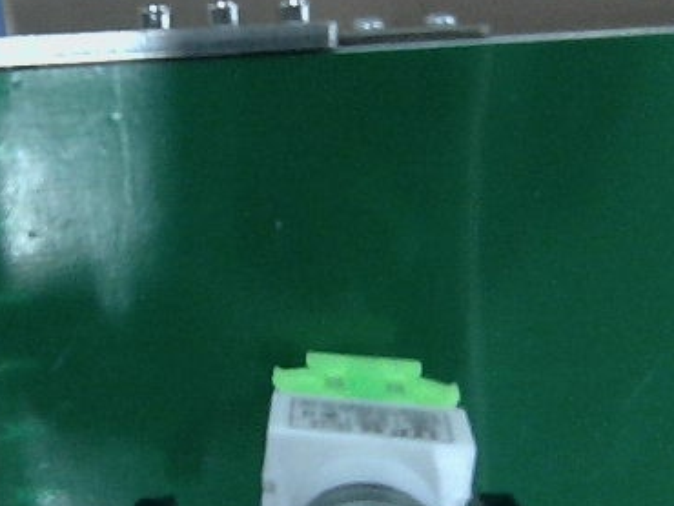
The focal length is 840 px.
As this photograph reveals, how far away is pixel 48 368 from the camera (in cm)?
17.5

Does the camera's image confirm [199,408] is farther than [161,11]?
No

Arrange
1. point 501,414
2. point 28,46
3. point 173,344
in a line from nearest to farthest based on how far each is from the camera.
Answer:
1. point 28,46
2. point 173,344
3. point 501,414

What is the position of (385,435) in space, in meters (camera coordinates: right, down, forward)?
(0.009, 0.035, 0.162)

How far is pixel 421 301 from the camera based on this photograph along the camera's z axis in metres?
0.19

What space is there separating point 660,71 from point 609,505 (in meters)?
0.10

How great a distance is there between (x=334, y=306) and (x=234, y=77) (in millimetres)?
54

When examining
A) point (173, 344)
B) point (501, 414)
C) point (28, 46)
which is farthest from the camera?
point (501, 414)

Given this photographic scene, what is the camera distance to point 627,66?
0.19 metres

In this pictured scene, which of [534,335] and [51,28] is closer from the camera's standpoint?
[534,335]

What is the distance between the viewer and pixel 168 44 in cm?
16.4

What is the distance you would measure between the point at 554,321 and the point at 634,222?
0.03 m

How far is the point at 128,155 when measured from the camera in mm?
168

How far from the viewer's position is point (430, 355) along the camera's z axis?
7.65 inches

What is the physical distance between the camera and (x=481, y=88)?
7.16 inches

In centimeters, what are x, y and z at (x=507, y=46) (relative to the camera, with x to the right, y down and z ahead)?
(3.6, -4.4, 18.1)

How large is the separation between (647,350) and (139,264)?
0.395 feet

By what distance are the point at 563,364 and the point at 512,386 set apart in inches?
0.52

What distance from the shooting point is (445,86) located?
180 mm

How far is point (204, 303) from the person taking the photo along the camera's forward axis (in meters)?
0.18

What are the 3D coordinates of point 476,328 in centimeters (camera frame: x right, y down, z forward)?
(3.1, 1.7, 19.5)

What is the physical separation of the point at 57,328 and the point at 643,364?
0.14m

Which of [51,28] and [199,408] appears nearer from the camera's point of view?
[199,408]
